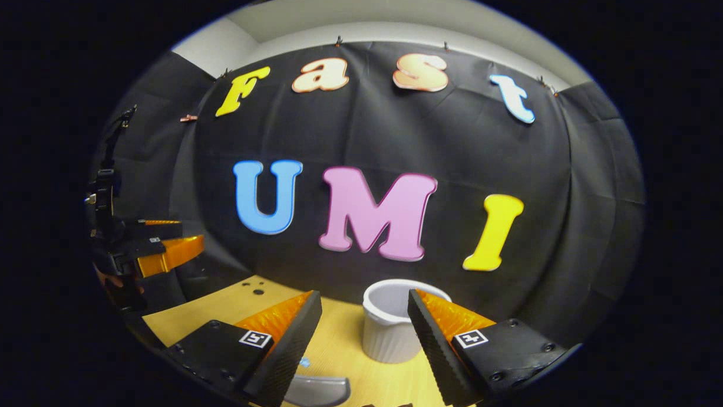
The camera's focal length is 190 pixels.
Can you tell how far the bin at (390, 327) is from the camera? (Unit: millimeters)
337
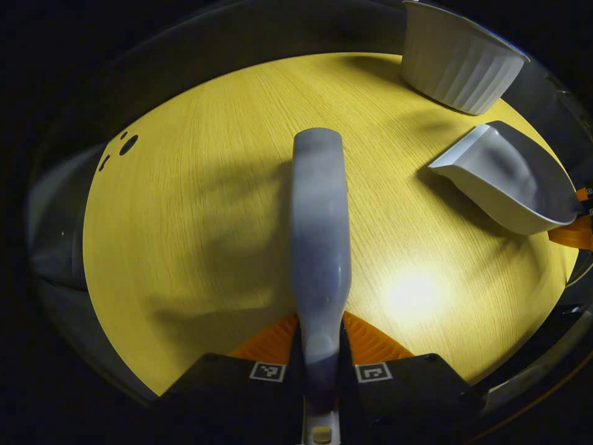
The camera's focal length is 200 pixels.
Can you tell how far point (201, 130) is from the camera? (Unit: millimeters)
202
